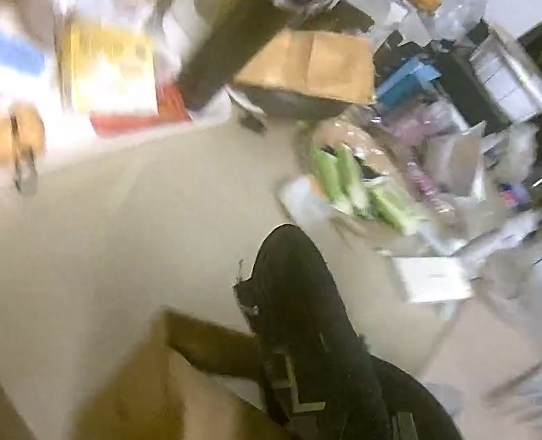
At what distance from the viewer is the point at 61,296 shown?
1.328 feet

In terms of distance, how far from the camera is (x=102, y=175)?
498mm

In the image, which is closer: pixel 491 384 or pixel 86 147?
pixel 86 147

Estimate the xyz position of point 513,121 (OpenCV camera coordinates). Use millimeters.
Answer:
(532, -239, 1070)

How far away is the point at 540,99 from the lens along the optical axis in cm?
98.1

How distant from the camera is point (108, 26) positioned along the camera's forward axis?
1.684 ft

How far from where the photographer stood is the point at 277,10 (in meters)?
0.535

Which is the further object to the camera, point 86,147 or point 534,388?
point 534,388

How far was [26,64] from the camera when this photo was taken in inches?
17.30

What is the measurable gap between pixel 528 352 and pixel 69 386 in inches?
56.71

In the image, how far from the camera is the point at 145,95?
539mm

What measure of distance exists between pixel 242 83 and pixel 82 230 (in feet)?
1.079

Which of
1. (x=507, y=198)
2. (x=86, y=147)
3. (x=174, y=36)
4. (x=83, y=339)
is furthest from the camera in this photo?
(x=507, y=198)

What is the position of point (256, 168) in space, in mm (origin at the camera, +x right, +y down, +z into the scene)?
(-20, -66, 667)

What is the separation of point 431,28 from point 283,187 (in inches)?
25.85

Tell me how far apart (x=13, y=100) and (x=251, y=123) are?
1.162ft

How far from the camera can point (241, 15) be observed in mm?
549

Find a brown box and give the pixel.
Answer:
[155, 393]
